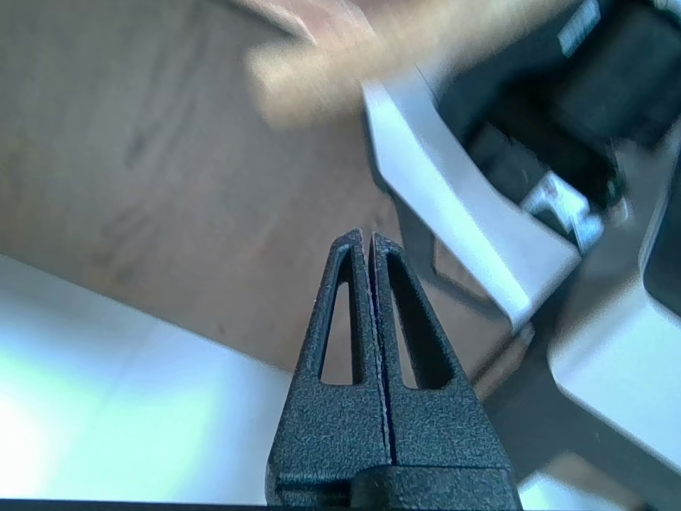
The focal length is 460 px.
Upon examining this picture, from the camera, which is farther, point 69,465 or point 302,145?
point 302,145

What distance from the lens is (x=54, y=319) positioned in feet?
2.50

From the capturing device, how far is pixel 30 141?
726mm

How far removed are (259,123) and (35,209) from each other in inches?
16.92

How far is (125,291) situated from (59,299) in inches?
4.40

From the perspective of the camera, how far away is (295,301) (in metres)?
0.89

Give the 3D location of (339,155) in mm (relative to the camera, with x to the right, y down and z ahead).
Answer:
(-3, -163, 758)

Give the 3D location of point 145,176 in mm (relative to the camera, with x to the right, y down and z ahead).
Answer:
(-329, -133, 763)

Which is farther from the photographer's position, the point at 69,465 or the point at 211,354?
the point at 211,354

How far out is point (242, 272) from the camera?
857 millimetres

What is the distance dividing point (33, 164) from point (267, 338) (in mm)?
516

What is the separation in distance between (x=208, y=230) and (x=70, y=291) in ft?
0.95

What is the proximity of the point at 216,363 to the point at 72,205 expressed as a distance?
384 millimetres

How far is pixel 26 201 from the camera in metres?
0.77

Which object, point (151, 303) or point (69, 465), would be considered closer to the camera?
point (69, 465)

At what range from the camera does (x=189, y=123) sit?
2.377ft

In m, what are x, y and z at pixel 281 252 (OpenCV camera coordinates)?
(-0.109, -0.005, 0.838)

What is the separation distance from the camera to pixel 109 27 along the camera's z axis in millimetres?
655

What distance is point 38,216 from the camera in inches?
30.96

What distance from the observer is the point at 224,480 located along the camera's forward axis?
68.0cm

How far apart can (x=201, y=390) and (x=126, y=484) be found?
0.716 ft
